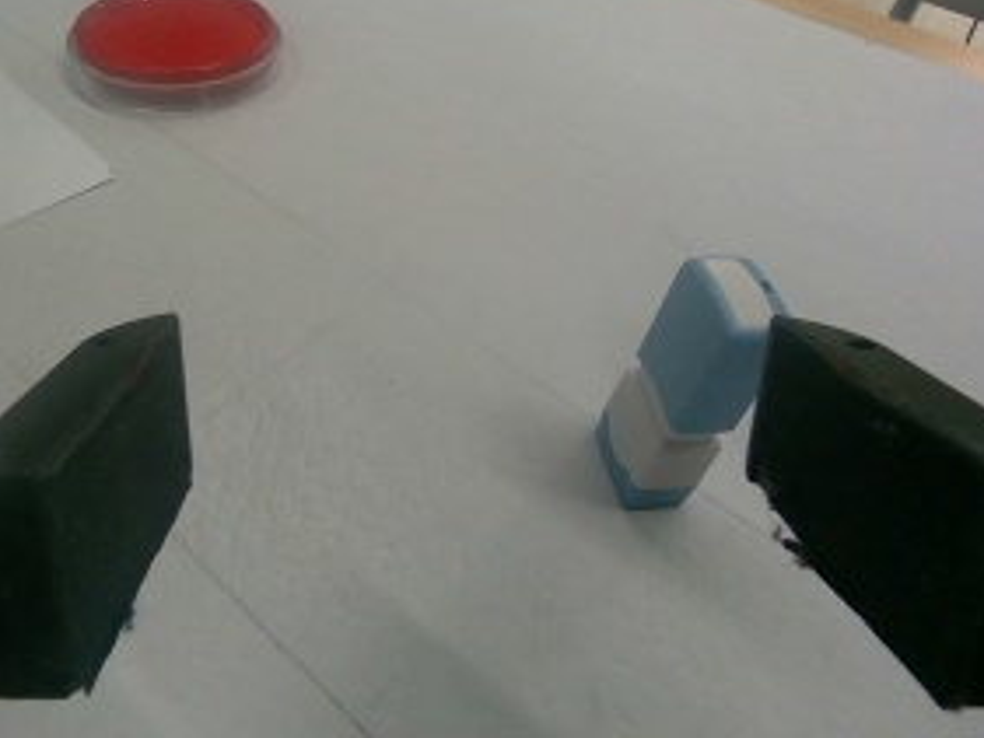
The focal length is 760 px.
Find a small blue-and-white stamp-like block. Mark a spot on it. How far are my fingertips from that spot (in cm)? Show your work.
Where the fingertips would meet: pixel (461, 361), depth: about 11.2 cm
Small blue-and-white stamp-like block: pixel (719, 309), depth: about 13.9 cm
Forward = object depth - fingertip depth = 13.9 - 11.2 = 2.7 cm
Right of the fingertips: about 5.0 cm
Down from the fingertips: about -0.8 cm
Total distance = sqrt(forward^2 + right^2 + down^2) = sqrt(2.7^2 + 5.0^2 + (-0.8)^2) = 5.7 cm
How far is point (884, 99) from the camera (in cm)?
32.8
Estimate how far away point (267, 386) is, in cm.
19.4
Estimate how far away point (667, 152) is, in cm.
28.5
